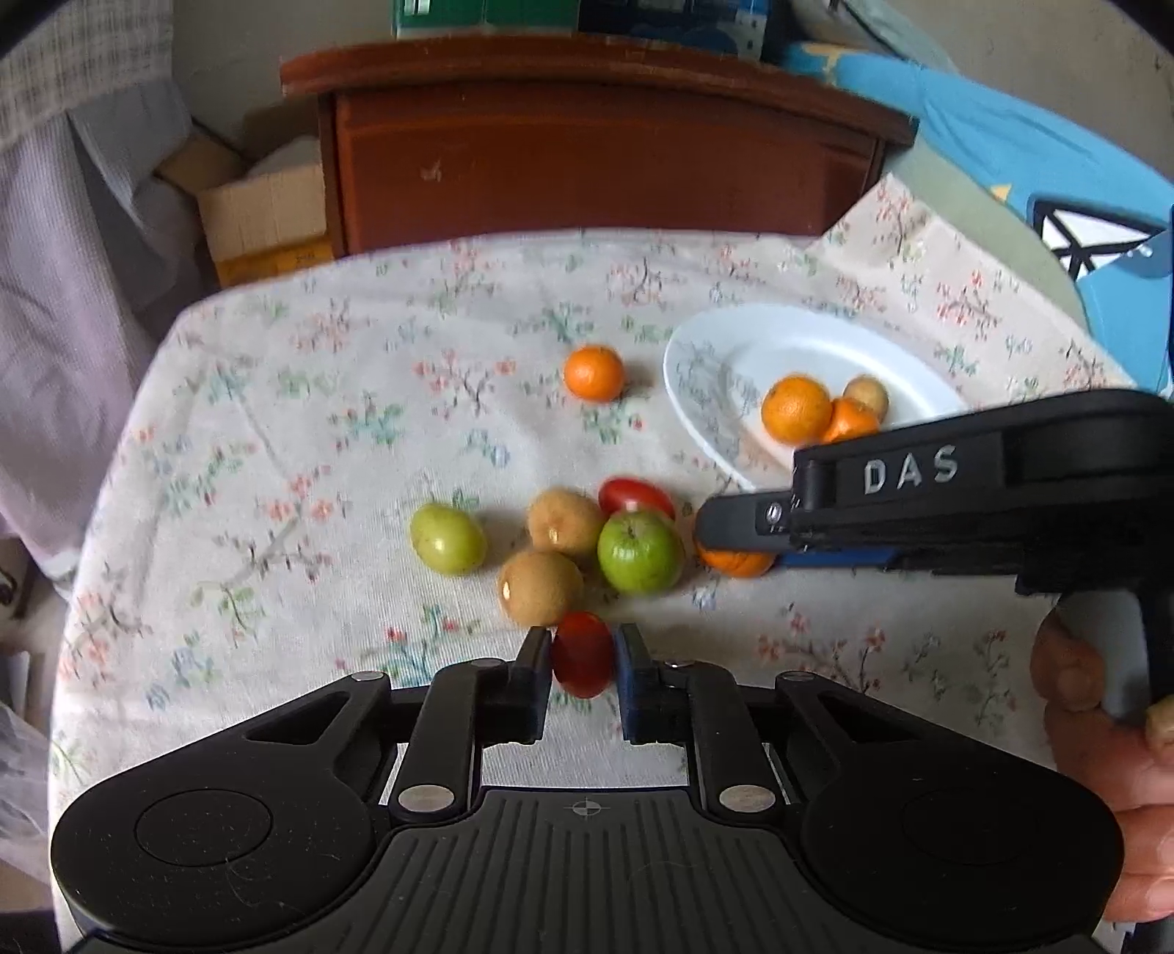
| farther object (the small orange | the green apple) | the small orange |
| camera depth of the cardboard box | 14.6 inches |
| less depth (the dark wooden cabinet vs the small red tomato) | the small red tomato |
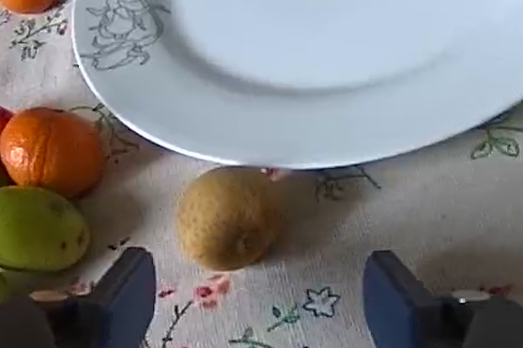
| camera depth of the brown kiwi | 7.0 inches |
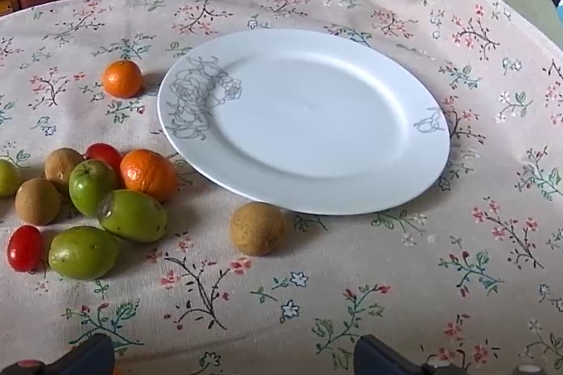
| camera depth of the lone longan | 8.1 inches |
